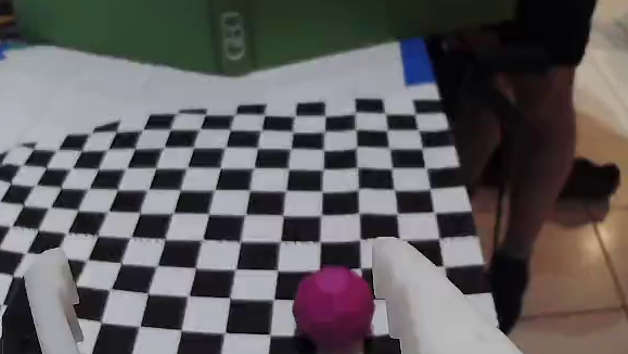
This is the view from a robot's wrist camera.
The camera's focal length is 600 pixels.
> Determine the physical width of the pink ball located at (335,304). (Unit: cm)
Roughly 3.2 cm
